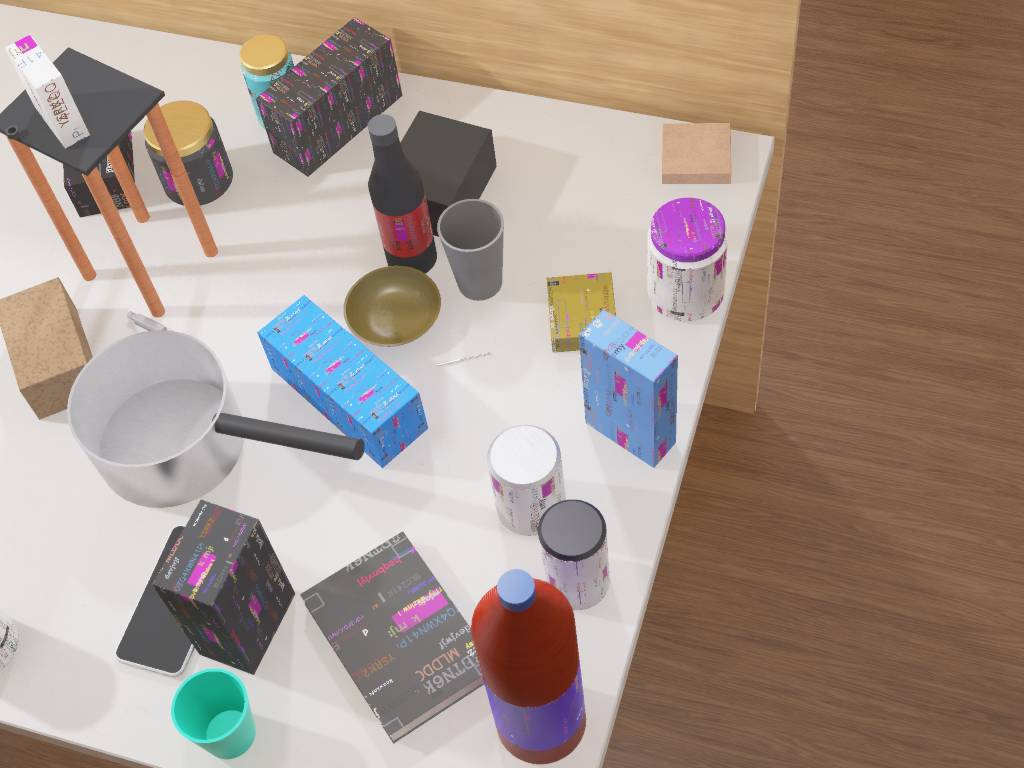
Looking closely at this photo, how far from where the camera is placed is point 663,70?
1.798m

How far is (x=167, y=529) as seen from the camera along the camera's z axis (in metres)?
1.600

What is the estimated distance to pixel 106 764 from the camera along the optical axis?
2163mm

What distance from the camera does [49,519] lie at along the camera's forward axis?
1619mm

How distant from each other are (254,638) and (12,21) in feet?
3.371

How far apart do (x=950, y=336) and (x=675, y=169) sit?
2.797ft

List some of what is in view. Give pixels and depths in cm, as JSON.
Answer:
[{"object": "box", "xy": [576, 306], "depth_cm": 167.8}]

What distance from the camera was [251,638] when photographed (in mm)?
1469

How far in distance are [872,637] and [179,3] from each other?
130.9 centimetres

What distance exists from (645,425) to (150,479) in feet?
1.695

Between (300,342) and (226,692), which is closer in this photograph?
(226,692)

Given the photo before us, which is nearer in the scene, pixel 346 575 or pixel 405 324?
pixel 346 575

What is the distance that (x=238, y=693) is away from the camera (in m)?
1.442

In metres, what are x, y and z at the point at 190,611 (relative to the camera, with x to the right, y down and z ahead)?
(-0.301, 0.213, 1.400)

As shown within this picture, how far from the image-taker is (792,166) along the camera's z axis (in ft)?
8.692

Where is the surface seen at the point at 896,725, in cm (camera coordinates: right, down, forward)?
(53.9, 47.9, 210.0)

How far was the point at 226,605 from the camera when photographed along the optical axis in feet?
4.560
